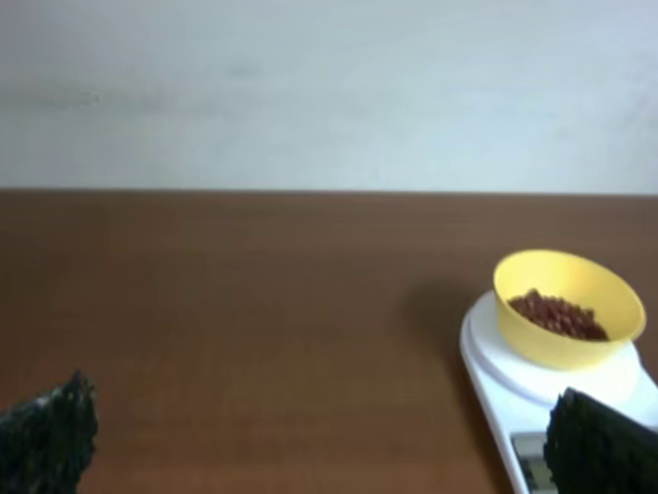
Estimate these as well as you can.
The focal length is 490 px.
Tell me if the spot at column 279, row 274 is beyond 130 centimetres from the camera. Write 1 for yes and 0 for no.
0

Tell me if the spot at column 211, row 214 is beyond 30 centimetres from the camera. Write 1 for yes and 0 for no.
1

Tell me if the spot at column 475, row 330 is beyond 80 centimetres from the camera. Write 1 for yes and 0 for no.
0

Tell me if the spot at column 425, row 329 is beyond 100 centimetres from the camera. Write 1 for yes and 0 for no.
0

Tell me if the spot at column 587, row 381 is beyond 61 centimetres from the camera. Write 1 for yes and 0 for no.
0

